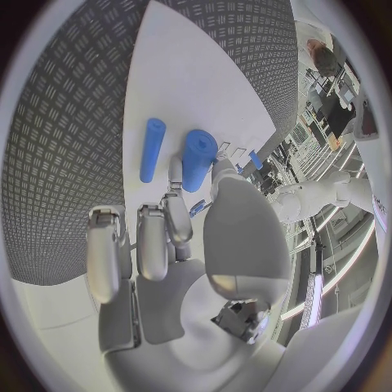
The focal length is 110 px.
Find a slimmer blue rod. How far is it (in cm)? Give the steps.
Location: (152, 149)
Endpoints: (147, 182), (157, 118)
Apparent size = √((157 − 147)² + (182 − 118)²) = 65 px
True size ≈ 4.8 cm
Depth = focal length × true size / apparent size = 110 × 4.8 / 65 = 8.1 cm
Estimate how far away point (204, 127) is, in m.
0.114
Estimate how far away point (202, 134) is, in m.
0.106
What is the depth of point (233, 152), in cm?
15.8
